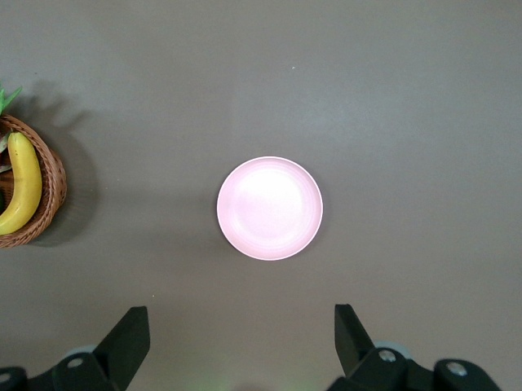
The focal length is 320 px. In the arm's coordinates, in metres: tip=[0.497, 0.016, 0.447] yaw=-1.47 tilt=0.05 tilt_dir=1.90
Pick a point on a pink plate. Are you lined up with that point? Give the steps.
Pink plate: pixel (269, 208)
Going straight down, the gripper lands at: (267, 198)
Gap right in the picture ≈ 0.004 m
Gap up in the picture ≈ -0.019 m
Picture right, in the arm's axes = (cos(yaw), sin(yaw)) = (cos(-1.47), sin(-1.47)) = (0.101, -0.995)
Picture up, in the arm's axes = (-sin(yaw), cos(yaw)) = (0.995, 0.101)
Move = gap right · picture right + gap up · picture up = 0.004 · (0.101, -0.995) + (-0.019) · (0.995, 0.101) = (-0.019, -0.006) m
Goal = tip + move = (0.497, 0.016) + (-0.019, -0.006) = (0.478, 0.010) m
Length of the move = √((-0.019)² + (-0.006)²) = 0.01992 m
Lined up (within 0.02 m)? 0.01992 < 0.02, so yes
